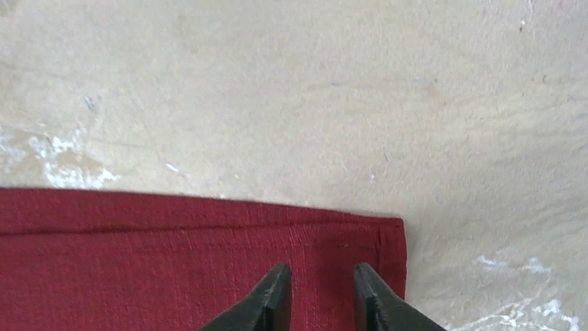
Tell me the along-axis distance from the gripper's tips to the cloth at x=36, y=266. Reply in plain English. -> Along where the gripper points, the separation between its tips and the cloth at x=36, y=266 is 0.025 metres.
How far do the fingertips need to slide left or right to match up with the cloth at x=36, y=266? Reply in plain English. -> The horizontal offset in the image from the tool tip to the cloth at x=36, y=266 is 0.129 metres to the left.
